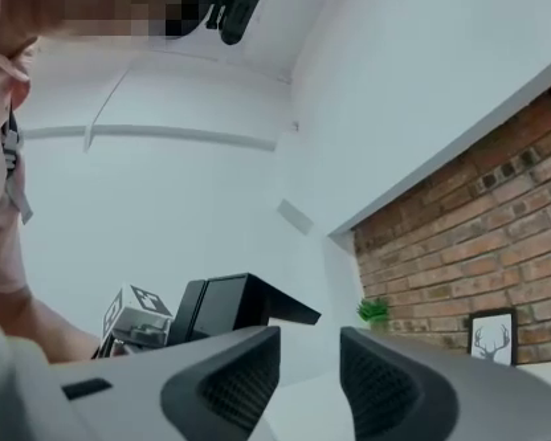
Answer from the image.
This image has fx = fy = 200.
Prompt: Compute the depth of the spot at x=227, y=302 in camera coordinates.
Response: about 5.9 inches

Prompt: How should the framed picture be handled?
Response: Grip it gently by the edges of its frame, and avoid pressing on the front.

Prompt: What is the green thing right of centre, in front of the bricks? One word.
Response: Plant

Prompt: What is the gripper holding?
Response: Nothing; there is only empty space between its two dark jaws.

